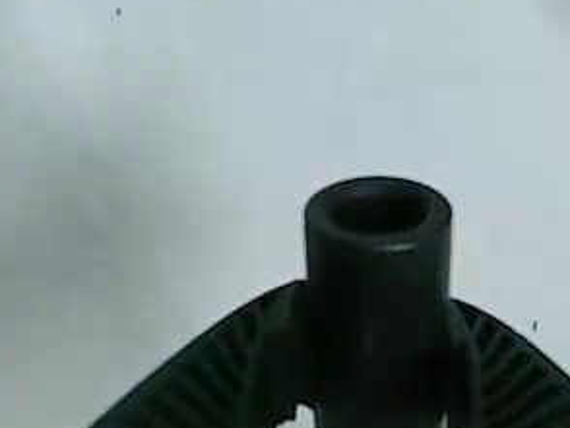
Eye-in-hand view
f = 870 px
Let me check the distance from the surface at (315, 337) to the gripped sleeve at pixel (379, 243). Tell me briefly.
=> The distance is about 23 mm.
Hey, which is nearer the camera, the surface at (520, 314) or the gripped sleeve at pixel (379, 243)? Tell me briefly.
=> The nearer one is the gripped sleeve at pixel (379, 243).
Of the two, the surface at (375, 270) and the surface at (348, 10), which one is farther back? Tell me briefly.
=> I'd go with the surface at (348, 10).
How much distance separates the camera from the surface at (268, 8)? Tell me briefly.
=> About 180 mm from the camera.
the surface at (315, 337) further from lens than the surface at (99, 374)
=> no
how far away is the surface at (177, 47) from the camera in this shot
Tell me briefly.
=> About 182 mm.
